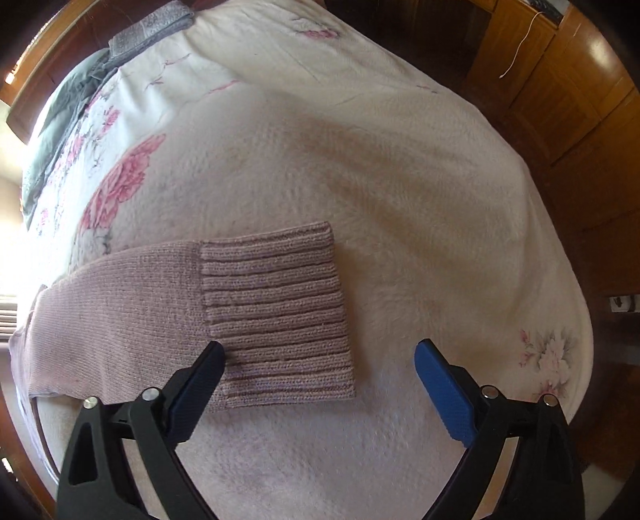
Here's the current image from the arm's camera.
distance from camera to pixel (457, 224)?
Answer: The depth is 7.6 in.
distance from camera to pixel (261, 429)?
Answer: The depth is 4.6 in.
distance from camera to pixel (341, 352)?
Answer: The depth is 4.6 in.
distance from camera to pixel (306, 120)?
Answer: The depth is 6.2 in.
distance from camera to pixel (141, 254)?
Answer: The depth is 4.6 in.
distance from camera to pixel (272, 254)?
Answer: The depth is 4.7 in.
